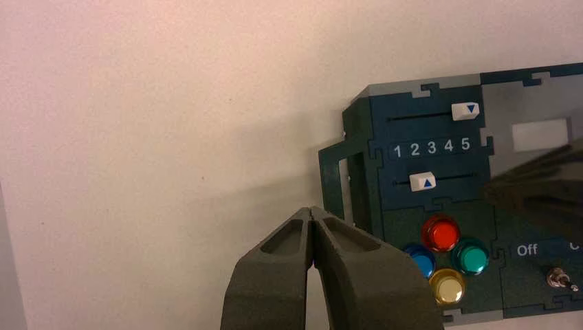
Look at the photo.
Estimate the distance that separates the point at (55, 76) and the point at (72, 205). In cm, please. Answer in JSON. -> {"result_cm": 14.9}
How far off is the point at (458, 89) from whoever took this picture in cm? Answer in JSON. -> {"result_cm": 25.6}
Is the distance from the camera to the point at (544, 221) smaller than the distance from the camera to the point at (55, 76)? Answer in JSON. -> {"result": true}
Distance from the point at (544, 221) to the point at (458, 89) in cm? Answer in JSON. -> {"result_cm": 12.2}
Please tell me the depth of the point at (204, 44) as seen from the camera. In cm, please. Answer in JSON. -> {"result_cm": 33.7}
Is the point at (501, 315) or is the point at (93, 130) the farther one from the camera? Answer in JSON. -> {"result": "point at (93, 130)"}
Could you estimate how far the point at (72, 205) is from the camera in cm? Answer in JSON. -> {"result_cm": 33.7}
